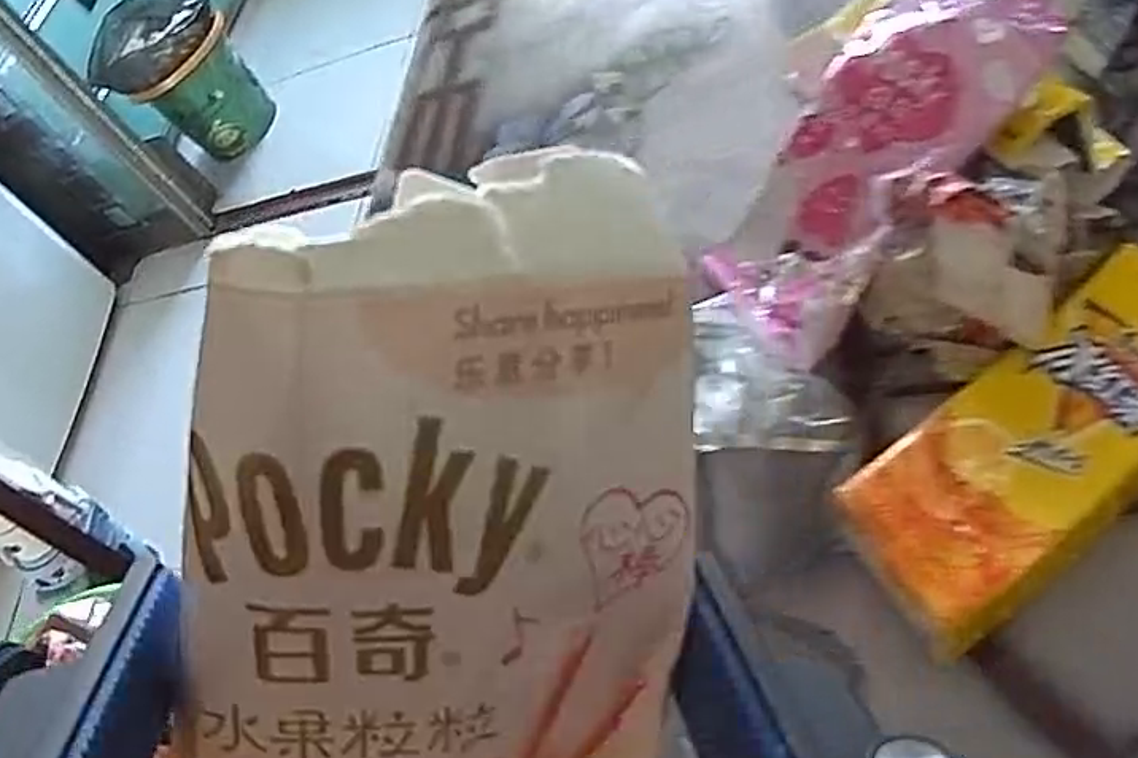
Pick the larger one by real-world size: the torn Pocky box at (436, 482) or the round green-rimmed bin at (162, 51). the round green-rimmed bin
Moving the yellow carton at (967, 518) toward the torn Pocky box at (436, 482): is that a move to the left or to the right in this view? left
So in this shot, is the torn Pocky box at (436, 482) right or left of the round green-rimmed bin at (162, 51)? right
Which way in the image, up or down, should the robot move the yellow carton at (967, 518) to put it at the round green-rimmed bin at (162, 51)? up
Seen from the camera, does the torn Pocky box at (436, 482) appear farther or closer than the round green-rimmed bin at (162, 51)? closer
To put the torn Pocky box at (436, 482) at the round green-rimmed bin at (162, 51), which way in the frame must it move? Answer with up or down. up
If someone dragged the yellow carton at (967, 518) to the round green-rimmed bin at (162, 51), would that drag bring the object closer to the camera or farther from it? farther
